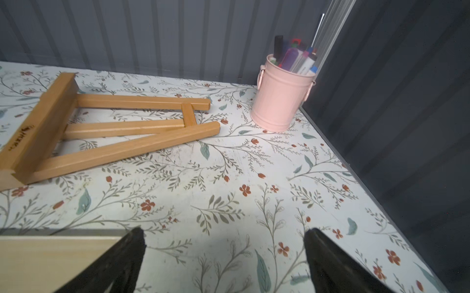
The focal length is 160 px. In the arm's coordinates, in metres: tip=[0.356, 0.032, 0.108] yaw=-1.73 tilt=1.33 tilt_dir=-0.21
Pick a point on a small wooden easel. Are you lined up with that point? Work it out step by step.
Small wooden easel: at (33, 166)
Going straight down, the gripper lands at: (209, 281)
Gap right in the image ~ -0.204 m
Gap up in the image ~ 0.081 m
Image right, in the arm's axes = (cos(yaw), sin(yaw)) = (cos(-1.73), sin(-1.73)) = (-0.159, -0.987)
Image up, in the arm's axes = (-sin(yaw), cos(yaw)) = (0.987, -0.159)
Move = gap right * image right + gap up * image up = -0.204 * (-0.159, -0.987) + 0.081 * (0.987, -0.159) = (0.112, 0.188) m
Goal = tip + move = (0.356, 0.032) + (0.112, 0.188) = (0.468, 0.220) m
Length of the move = sqrt(0.112**2 + 0.188**2) = 0.219 m
Lined up (within 0.02 m)? 0.219 >= 0.02, so no
